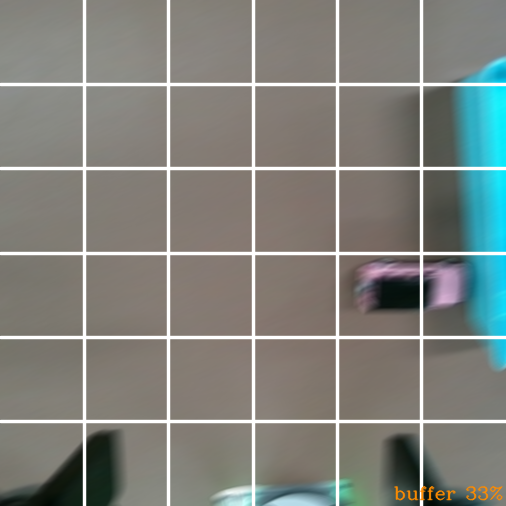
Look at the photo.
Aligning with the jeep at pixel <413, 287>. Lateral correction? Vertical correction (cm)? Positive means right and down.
[+16.4, -0.4]
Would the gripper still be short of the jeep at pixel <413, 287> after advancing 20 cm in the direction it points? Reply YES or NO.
YES
